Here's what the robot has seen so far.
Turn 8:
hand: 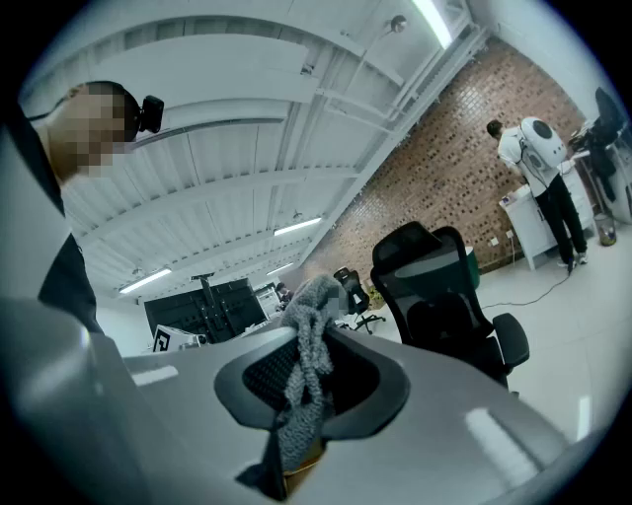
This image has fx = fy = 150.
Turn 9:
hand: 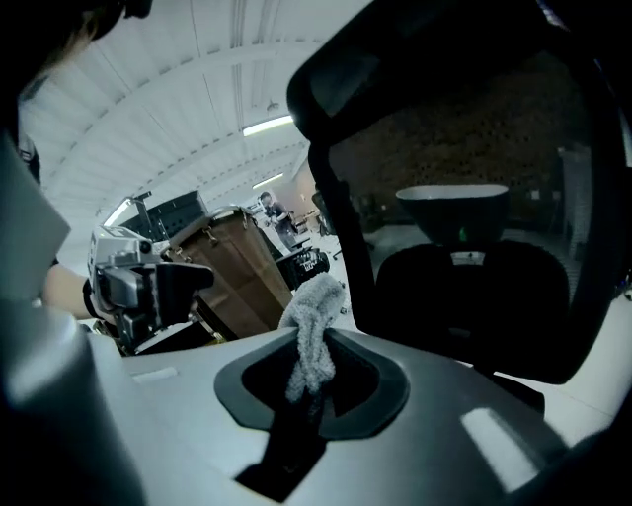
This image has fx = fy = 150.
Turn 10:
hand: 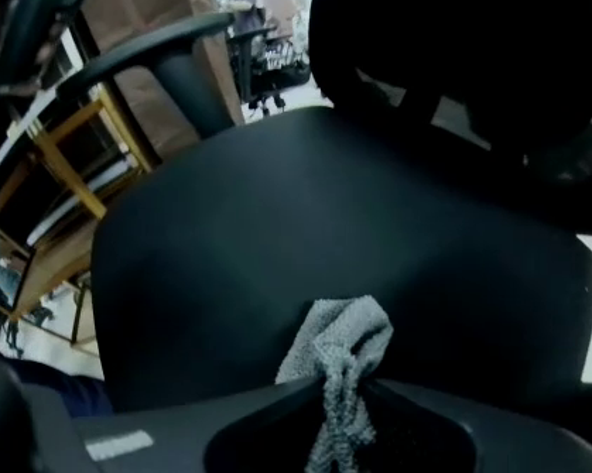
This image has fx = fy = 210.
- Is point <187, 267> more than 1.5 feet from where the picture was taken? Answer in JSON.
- {"result": false}
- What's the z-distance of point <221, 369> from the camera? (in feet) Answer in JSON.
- {"result_ft": 0.4}
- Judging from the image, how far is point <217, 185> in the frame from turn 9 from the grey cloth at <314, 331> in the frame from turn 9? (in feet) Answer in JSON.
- {"result_ft": 16.6}
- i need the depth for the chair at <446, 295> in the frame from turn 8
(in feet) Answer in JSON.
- {"result_ft": 1.8}
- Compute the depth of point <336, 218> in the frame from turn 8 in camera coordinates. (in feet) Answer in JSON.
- {"result_ft": 12.6}
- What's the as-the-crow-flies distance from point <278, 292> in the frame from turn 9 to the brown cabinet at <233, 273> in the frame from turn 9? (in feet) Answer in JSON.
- {"result_ft": 0.7}
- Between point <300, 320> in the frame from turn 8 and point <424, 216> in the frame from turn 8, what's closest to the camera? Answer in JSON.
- {"result": "point <300, 320> in the frame from turn 8"}
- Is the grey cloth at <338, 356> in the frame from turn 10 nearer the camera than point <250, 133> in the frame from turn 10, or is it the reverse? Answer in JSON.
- {"result": "grey cloth at <338, 356> in the frame from turn 10"}
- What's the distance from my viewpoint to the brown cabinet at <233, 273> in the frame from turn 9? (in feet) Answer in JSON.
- {"result_ft": 1.6}
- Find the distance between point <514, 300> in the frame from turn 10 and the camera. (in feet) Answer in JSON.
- {"result_ft": 0.3}
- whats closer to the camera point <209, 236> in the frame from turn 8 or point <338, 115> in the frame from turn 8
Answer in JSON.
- {"result": "point <338, 115> in the frame from turn 8"}
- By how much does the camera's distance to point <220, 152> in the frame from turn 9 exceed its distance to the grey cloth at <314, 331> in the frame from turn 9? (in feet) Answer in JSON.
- {"result_ft": 7.4}
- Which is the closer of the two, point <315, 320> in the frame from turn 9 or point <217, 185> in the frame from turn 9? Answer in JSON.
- {"result": "point <315, 320> in the frame from turn 9"}
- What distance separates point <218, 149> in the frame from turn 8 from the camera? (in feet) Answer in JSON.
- {"result_ft": 4.2}
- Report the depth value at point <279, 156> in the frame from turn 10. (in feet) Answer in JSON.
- {"result_ft": 0.9}
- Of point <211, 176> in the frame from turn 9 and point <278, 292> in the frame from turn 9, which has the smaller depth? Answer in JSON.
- {"result": "point <278, 292> in the frame from turn 9"}
